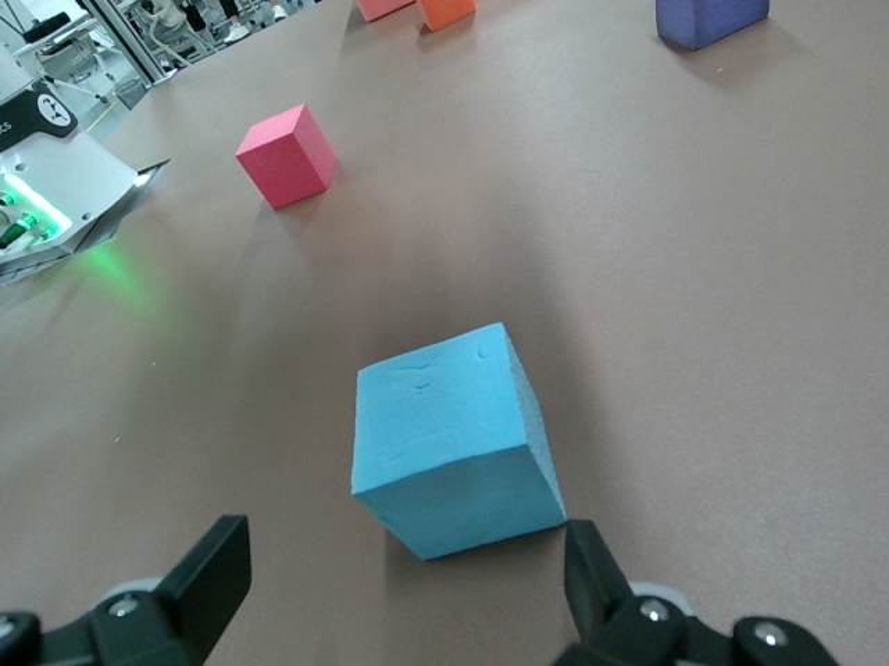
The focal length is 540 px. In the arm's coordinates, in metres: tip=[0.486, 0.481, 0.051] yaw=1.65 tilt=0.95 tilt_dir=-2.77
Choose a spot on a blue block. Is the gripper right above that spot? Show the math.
Blue block: at (692, 24)
Spot straight below the gripper: (478, 594)
Gap right in the image ≈ 0.197 m
Gap up in the image ≈ 0.367 m
Image right, in the arm's axes = (cos(yaw), sin(yaw)) = (cos(1.65), sin(1.65)) = (-0.079, 0.997)
Image up, in the arm's axes = (-sin(yaw), cos(yaw)) = (-0.997, -0.079)
Move = gap right × image right + gap up × image up = 0.197 × (-0.079, 0.997) + 0.367 × (-0.997, -0.079) = (-0.381, 0.167) m
Goal = tip + move = (0.486, 0.481) + (-0.381, 0.167) = (0.105, 0.648) m
Distance to move = √((-0.381)² + 0.167²) = 0.416 m
Lined up (within 0.02 m)? 0.416 ≥ 0.02, so no
